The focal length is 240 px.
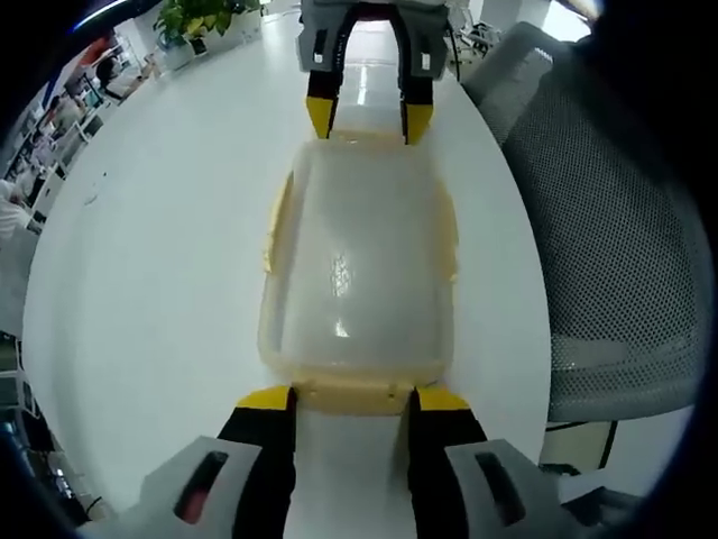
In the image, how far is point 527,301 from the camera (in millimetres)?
139

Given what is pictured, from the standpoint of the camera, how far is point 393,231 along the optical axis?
0.504 feet

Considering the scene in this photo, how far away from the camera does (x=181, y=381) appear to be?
12.1 cm

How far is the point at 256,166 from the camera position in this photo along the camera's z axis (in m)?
0.176

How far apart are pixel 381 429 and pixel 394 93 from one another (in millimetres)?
320

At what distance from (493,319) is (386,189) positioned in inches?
4.63

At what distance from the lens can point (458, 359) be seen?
0.419 ft

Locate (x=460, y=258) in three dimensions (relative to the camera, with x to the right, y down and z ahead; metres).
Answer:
(0.071, -0.013, 0.148)

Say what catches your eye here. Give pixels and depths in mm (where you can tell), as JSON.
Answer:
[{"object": "mesh chair", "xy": [606, 225]}, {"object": "yellow side latches", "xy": [273, 225]}, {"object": "clear plastic food container", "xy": [357, 264]}, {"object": "white table", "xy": [168, 225], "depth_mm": 160}]

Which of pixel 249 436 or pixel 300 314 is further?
pixel 300 314

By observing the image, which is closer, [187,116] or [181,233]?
[181,233]

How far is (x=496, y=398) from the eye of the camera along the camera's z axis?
11.9 centimetres

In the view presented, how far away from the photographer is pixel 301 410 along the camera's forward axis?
0.390 feet

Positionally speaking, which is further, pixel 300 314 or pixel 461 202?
pixel 461 202

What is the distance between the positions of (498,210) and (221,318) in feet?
0.723

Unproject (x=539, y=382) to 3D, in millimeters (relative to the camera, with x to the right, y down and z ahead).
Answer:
(132, 75, 120)

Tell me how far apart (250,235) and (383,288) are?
9.8 centimetres

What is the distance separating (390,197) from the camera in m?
0.163
